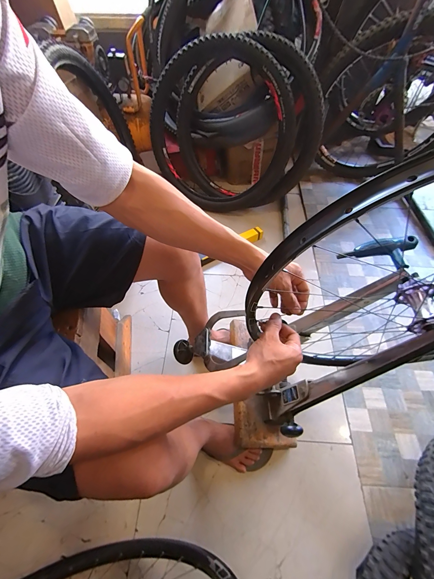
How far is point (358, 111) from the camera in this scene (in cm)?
125.7

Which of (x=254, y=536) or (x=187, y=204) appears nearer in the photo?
(x=187, y=204)

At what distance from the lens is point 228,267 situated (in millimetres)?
1120

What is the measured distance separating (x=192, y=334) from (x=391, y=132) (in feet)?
5.03

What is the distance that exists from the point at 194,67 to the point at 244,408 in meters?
1.32

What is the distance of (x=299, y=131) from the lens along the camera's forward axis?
1157 millimetres

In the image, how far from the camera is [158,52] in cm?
118.1

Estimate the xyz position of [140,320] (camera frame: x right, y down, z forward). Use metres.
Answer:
(-0.290, 0.119, 0.978)

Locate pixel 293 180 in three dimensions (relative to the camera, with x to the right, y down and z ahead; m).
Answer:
(0.372, -0.526, 1.243)

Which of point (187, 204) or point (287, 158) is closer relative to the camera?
point (187, 204)

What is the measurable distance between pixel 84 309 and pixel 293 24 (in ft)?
4.50

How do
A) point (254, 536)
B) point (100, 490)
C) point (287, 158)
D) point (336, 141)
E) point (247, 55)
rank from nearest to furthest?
point (100, 490)
point (254, 536)
point (247, 55)
point (287, 158)
point (336, 141)

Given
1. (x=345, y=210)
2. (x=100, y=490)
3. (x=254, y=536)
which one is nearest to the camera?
(x=345, y=210)

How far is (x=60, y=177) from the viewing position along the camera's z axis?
0.995 feet

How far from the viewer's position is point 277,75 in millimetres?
972

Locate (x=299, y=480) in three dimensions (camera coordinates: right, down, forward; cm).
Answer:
(23.1, 53.7, 72.2)

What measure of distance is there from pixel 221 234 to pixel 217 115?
3.588 feet

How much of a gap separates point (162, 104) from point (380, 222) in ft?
3.98

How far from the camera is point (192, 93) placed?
113.5 centimetres

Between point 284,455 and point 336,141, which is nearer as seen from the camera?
point 284,455

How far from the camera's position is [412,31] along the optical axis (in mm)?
935

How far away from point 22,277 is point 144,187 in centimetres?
24.7

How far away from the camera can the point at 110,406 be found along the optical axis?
0.957 ft
